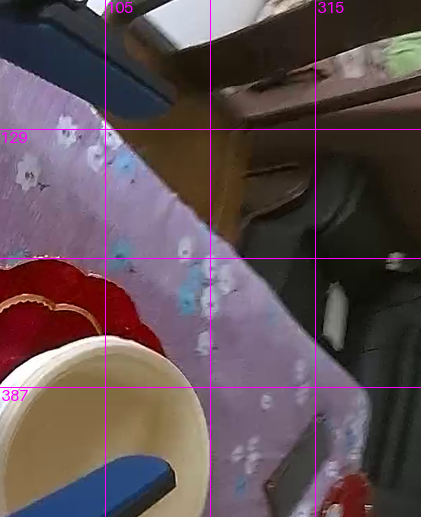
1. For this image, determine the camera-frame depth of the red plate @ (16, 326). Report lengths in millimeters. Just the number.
235
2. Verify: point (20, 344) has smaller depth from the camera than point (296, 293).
Yep.
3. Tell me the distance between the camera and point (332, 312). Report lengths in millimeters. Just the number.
1441
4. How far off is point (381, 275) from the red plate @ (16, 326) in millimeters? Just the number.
1446
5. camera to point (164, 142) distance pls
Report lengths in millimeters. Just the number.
744
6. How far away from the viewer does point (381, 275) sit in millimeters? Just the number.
1491
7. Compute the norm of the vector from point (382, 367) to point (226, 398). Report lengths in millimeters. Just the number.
1232
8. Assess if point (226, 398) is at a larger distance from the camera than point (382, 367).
Nope.
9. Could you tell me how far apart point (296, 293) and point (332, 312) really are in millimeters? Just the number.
257
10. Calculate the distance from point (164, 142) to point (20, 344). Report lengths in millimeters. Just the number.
561
